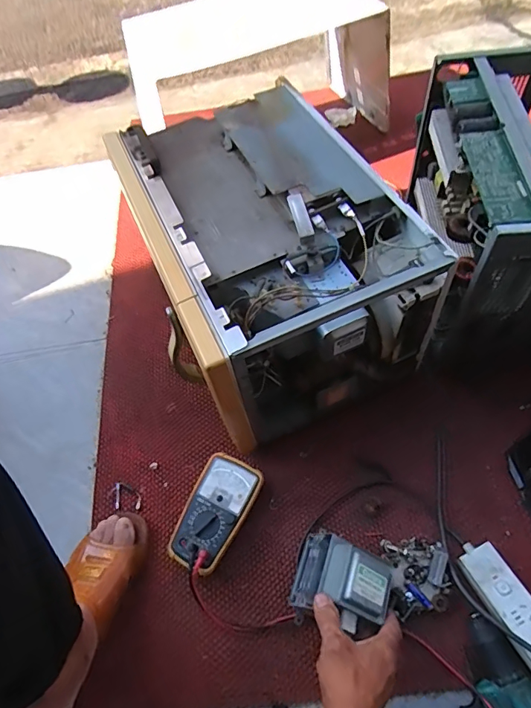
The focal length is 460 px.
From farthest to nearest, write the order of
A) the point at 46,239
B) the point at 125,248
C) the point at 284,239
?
the point at 46,239
the point at 125,248
the point at 284,239

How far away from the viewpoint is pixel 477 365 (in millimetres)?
744

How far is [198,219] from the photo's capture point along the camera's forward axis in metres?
0.653

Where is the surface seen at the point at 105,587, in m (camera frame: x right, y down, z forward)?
(-0.218, 0.318, 0.623)

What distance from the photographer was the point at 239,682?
0.598 metres

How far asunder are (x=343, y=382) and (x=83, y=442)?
17.99 inches

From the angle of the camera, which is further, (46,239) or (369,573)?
(46,239)

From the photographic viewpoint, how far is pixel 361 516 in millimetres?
678

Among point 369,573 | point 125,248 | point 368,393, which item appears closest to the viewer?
point 369,573

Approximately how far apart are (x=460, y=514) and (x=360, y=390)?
0.237 m

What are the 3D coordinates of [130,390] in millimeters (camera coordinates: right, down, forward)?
(-245, 65, 828)

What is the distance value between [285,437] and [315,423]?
0.055 meters

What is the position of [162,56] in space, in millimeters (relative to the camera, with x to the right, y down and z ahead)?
(-239, -692, 1060)

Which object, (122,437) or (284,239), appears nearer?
(284,239)

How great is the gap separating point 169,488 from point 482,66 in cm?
82.1

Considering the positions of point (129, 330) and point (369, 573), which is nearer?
point (369, 573)

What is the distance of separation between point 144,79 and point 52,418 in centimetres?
84.2

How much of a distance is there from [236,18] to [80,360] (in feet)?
2.654

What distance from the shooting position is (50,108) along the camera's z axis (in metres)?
1.459

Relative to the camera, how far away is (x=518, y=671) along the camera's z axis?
1.760 ft

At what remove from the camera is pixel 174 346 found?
2.173ft

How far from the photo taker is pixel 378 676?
1.479ft

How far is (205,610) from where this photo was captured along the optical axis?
638 mm
